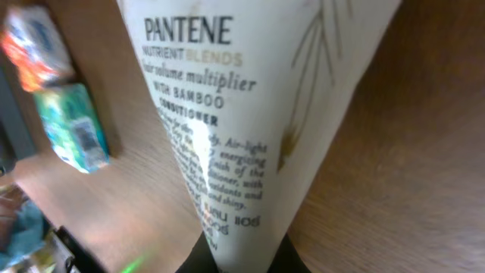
The true width of the green tissue pack is 48 millimetres.
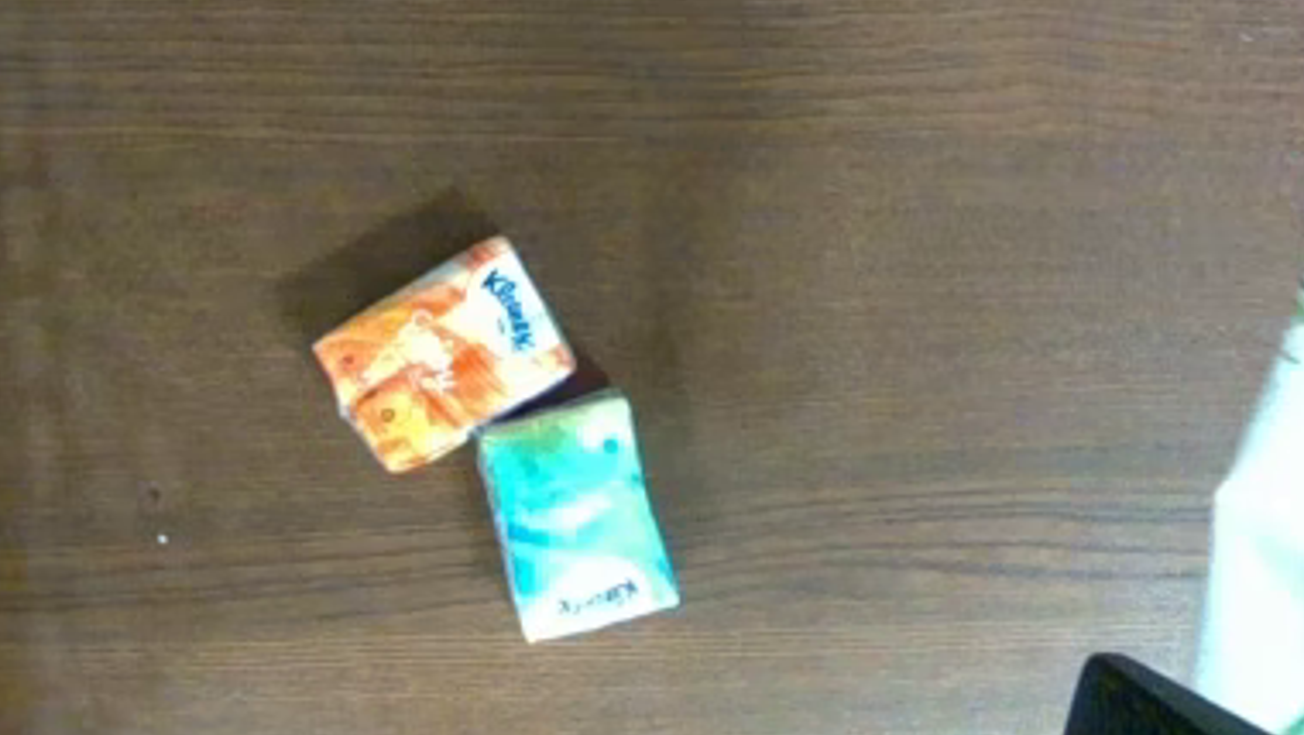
The true width of the orange pack is 53 millimetres.
